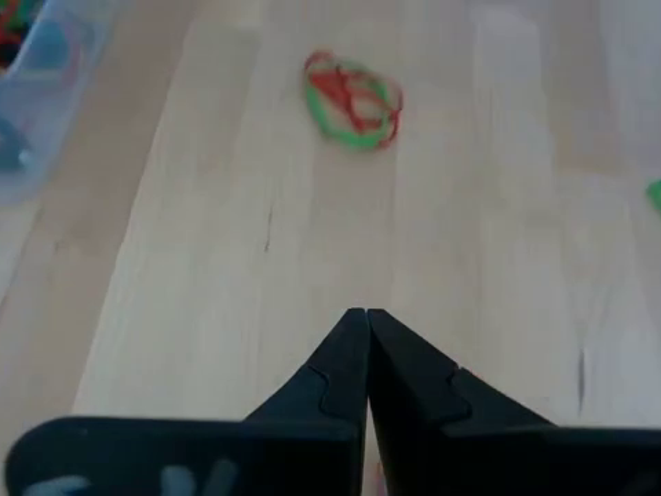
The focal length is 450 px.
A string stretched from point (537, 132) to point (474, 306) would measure 12.5 cm.
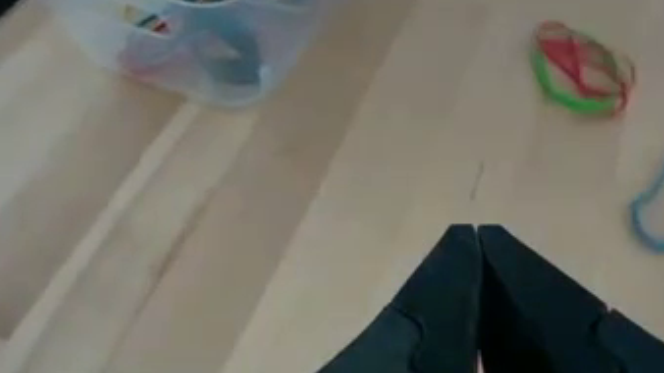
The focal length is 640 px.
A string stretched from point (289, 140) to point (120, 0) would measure 10.8 cm.
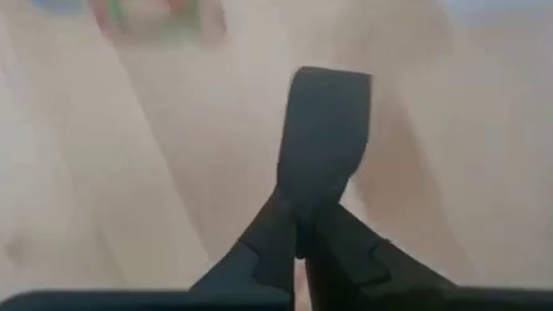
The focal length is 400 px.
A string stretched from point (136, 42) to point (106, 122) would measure 4.7 cm.
